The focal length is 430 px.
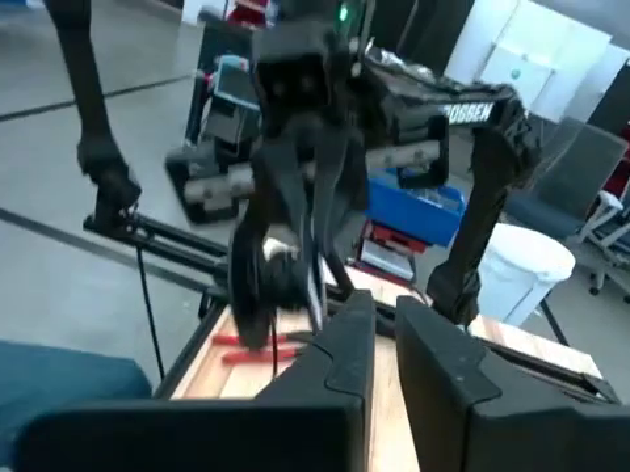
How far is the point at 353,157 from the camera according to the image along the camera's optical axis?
25.4 centimetres

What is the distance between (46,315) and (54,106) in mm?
1939

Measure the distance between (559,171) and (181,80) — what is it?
3511 millimetres

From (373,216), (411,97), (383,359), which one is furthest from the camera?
(373,216)

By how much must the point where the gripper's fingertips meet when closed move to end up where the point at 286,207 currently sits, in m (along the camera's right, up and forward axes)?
(-0.034, 0.035, 0.130)

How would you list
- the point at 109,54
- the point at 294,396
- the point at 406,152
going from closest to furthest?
1. the point at 294,396
2. the point at 406,152
3. the point at 109,54

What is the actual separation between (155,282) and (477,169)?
5.041ft

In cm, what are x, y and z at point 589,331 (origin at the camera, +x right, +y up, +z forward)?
(179.6, -62.2, 262.6)

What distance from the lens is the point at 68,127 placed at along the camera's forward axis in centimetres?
270.9

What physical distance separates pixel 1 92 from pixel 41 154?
82.0cm

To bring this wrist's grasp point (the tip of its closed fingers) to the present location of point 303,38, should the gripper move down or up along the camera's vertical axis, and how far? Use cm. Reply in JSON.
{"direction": "up", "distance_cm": 13.4}

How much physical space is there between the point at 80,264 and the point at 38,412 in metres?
1.345

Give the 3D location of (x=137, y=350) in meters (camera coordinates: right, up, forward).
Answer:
(-0.606, -0.394, 1.497)

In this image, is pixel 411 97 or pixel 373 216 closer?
pixel 411 97

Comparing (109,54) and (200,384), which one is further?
(109,54)

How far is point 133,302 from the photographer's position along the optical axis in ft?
5.499

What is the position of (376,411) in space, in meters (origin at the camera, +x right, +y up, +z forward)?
(0.088, -0.250, 0.598)

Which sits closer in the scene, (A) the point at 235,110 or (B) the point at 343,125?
(B) the point at 343,125

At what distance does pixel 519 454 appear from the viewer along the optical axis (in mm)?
46

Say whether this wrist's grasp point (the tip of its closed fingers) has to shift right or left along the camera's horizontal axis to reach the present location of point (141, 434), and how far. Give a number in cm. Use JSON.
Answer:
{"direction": "left", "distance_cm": 3.3}

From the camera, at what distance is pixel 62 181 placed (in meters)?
2.206

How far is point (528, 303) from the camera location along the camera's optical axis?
1858mm

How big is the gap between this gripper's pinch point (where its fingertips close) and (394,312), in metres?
0.694

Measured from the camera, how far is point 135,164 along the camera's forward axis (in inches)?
101.87

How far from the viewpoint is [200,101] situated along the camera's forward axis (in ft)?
8.138

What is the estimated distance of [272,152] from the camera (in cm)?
25.6

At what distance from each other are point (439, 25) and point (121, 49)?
3.180 meters
